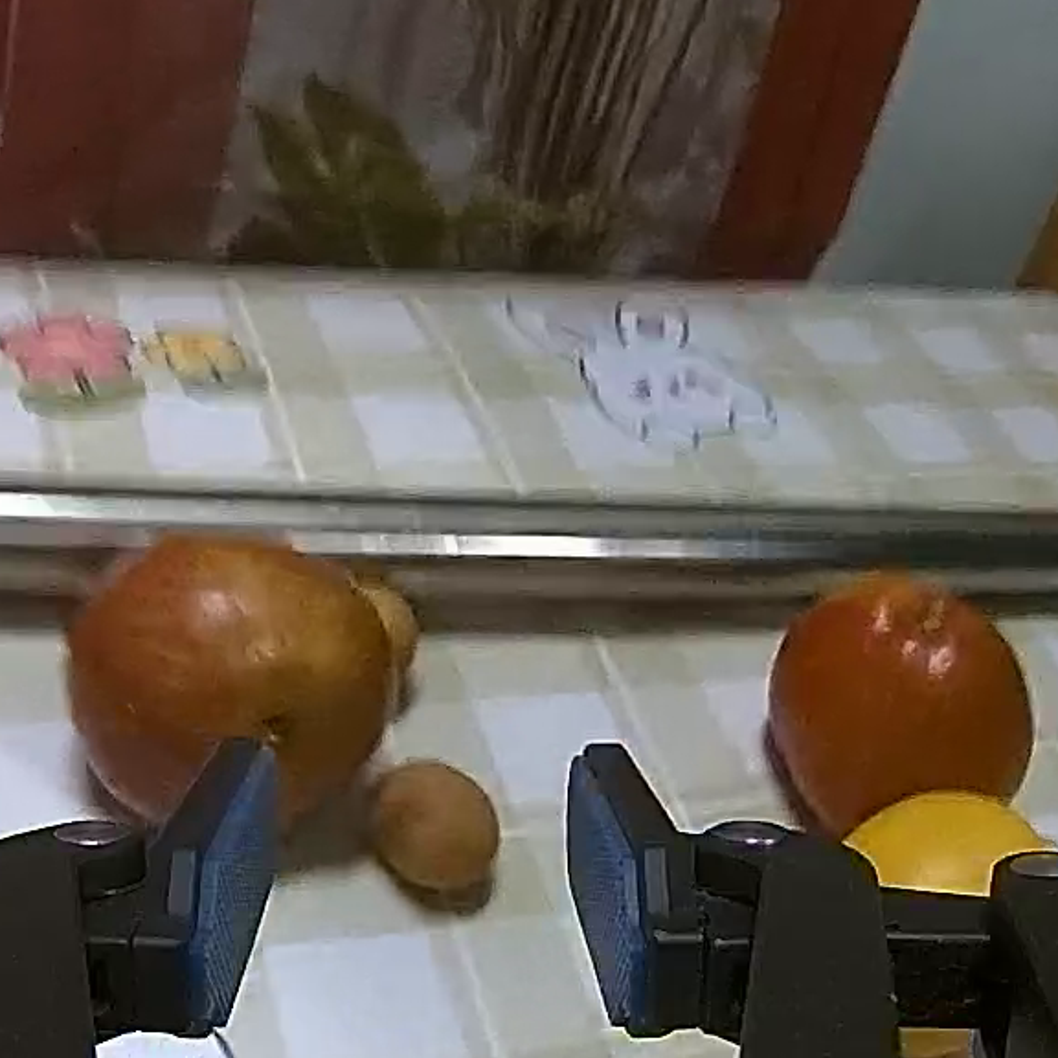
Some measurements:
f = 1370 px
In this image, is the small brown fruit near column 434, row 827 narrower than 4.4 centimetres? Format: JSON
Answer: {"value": true}
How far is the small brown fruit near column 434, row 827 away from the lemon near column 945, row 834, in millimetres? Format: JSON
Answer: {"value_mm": 112}
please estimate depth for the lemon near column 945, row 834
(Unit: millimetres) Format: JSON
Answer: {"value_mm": 271}
